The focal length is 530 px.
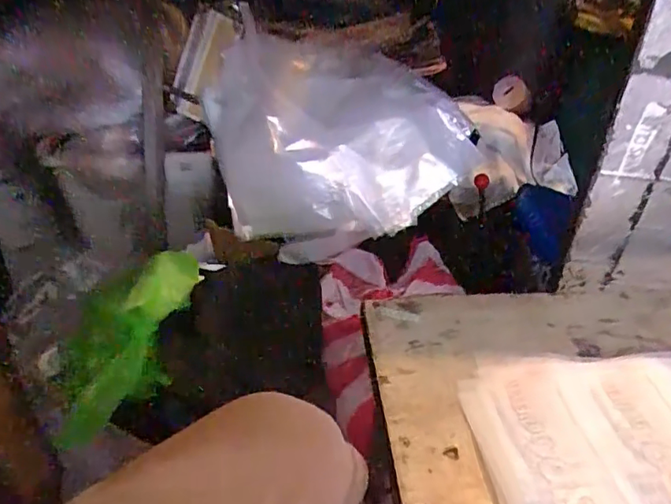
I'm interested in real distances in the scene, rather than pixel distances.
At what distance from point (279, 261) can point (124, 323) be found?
335 mm

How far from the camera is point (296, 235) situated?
0.948m

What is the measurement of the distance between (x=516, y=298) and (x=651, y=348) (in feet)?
0.501

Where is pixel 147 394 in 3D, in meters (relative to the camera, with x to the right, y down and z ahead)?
(-0.253, 0.191, 0.716)

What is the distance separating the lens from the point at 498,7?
1159 mm

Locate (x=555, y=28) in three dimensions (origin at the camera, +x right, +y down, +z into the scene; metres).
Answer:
(0.511, -0.519, 1.236)

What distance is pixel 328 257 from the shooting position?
3.112ft

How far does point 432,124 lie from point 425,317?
0.413 metres

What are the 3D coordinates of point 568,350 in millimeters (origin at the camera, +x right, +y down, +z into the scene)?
(256, 109, 584)

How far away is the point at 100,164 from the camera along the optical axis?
1031mm

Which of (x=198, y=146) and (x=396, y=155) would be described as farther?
(x=198, y=146)

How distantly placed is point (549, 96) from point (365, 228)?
2.594 ft

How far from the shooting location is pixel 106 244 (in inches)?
44.48

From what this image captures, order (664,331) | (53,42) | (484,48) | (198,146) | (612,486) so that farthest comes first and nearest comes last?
(484,48), (198,146), (53,42), (664,331), (612,486)

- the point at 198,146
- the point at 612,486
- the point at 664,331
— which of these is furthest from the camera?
the point at 198,146

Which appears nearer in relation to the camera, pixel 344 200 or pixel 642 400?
pixel 642 400

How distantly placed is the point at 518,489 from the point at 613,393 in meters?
0.168

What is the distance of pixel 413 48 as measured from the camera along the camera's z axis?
1186mm

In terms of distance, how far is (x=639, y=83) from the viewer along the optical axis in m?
0.600

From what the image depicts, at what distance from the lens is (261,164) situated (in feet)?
3.008

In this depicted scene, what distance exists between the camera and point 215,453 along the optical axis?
38.4cm

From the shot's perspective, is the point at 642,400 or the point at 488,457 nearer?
the point at 488,457

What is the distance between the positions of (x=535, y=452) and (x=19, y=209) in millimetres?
1089
